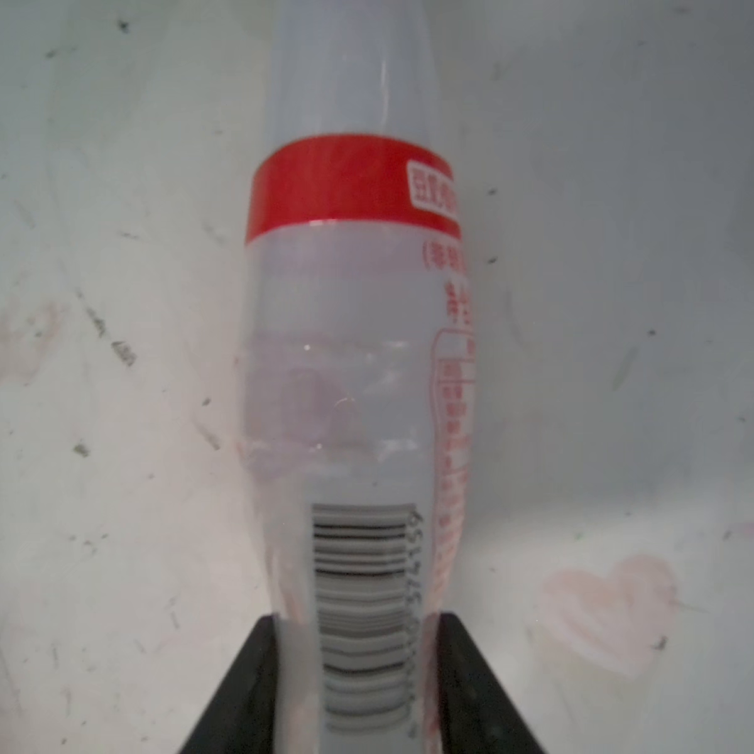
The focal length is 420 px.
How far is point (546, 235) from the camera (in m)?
0.119
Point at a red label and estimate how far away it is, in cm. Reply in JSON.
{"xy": [344, 176], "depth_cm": 7.6}
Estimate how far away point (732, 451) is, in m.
0.117
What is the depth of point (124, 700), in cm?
13.7
